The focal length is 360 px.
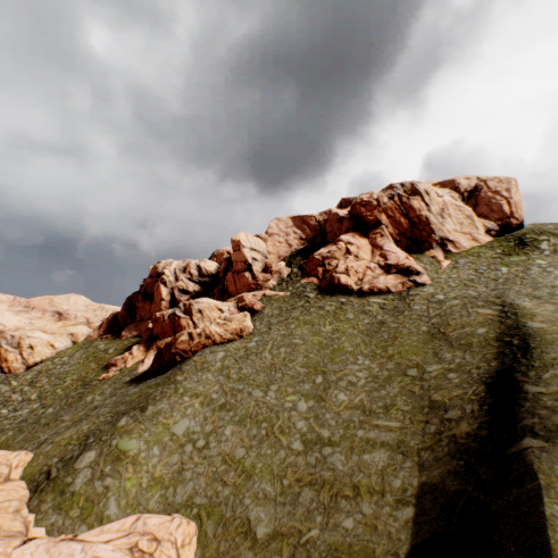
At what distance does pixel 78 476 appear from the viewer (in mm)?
22130

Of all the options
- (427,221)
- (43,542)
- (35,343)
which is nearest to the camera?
(43,542)

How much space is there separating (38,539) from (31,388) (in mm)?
38656

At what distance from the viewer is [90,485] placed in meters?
21.4

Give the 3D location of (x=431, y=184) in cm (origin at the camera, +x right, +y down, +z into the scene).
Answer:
(2369, -1451, 5784)

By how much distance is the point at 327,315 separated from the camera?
127 ft

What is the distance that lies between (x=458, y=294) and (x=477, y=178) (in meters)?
27.3

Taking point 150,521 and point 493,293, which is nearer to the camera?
point 150,521

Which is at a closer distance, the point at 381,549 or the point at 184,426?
the point at 381,549

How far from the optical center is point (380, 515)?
16.4 m

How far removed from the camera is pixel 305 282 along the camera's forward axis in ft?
154

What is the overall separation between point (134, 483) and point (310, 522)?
11161mm

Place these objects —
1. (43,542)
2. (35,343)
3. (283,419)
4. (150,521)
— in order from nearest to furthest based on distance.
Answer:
(43,542), (150,521), (283,419), (35,343)

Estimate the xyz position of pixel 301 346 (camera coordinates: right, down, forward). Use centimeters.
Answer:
(213, 637, 3383)

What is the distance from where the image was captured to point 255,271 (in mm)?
51524

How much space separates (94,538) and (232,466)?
8119 mm

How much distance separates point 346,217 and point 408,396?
32.8 metres

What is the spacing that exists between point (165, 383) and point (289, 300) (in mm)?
18187

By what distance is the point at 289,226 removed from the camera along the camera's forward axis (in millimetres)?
58557

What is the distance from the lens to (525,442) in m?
14.6

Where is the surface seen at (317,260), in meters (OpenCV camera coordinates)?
(5.04, -2.24, 47.80)

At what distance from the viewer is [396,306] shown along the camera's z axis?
126ft

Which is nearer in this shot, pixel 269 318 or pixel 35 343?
pixel 269 318
